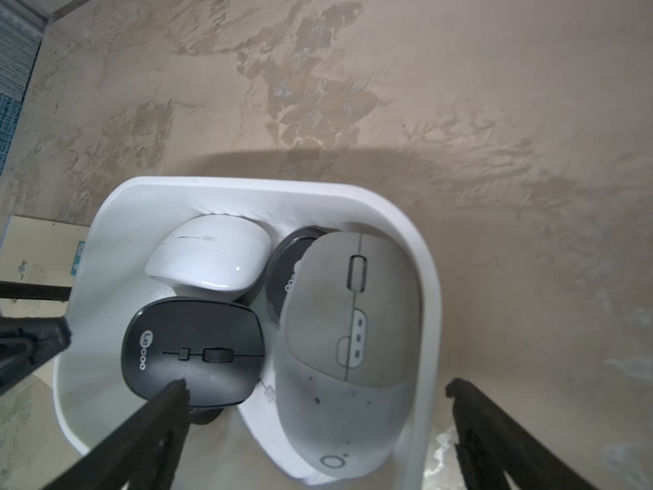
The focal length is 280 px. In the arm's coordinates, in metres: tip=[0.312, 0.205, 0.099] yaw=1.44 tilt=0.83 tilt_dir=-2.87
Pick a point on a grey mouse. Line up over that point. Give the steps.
Grey mouse: pixel (348, 339)
Spot straight below the gripper: (339, 389)
Offset right in the picture ≈ 0.004 m
Offset up in the picture ≈ 0.019 m
Picture right, in the arm's axes = (cos(yaw), sin(yaw)) = (cos(1.44), sin(1.44)) = (0.130, 0.991)
Picture up, in the arm's axes = (-sin(yaw), cos(yaw)) = (-0.991, 0.130)
Move = offset right · picture right + offset up · picture up = 0.004 · (0.130, 0.991) + 0.019 · (-0.991, 0.130) = (-0.018, 0.006) m
Target = tip + move = (0.312, 0.205) + (-0.018, 0.006) = (0.294, 0.211) m
Distance to move = √((-0.018)² + 0.006²) = 0.019 m
Lined up already (within 0.02 m)? 0.019 < 0.02, so yes
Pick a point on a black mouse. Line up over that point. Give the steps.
Black mouse: pixel (191, 348)
Spot straight below the gripper: (339, 389)
Offset right in the picture ≈ -0.093 m
Offset up in the picture ≈ 0.012 m
Picture right, in the arm's axes = (cos(yaw), sin(yaw)) = (cos(1.44), sin(1.44)) = (0.130, 0.991)
Picture up, in the arm's axes = (-sin(yaw), cos(yaw)) = (-0.991, 0.130)
Move = offset right · picture right + offset up · picture up = -0.093 · (0.130, 0.991) + 0.012 · (-0.991, 0.130) = (-0.024, -0.091) m
Target = tip + move = (0.312, 0.205) + (-0.024, -0.091) = (0.288, 0.114) m
Distance to move = √((-0.024)² + (-0.091)²) = 0.094 m
Lined up already (within 0.02 m)? 0.094 ≥ 0.02, so no
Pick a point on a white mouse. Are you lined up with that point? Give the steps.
White mouse: pixel (207, 254)
Spot straight below the gripper: (339, 389)
Offset right in the picture ≈ -0.103 m
Offset up in the picture ≈ 0.067 m
Picture right, in the arm's axes = (cos(yaw), sin(yaw)) = (cos(1.44), sin(1.44)) = (0.130, 0.991)
Picture up, in the arm's axes = (-sin(yaw), cos(yaw)) = (-0.991, 0.130)
Move = offset right · picture right + offset up · picture up = -0.103 · (0.130, 0.991) + 0.067 · (-0.991, 0.130) = (-0.080, -0.093) m
Target = tip + move = (0.312, 0.205) + (-0.080, -0.093) = (0.232, 0.112) m
Distance to move = √((-0.080)² + (-0.093)²) = 0.123 m
Lined up (within 0.02 m)? 0.123 ≥ 0.02, so no
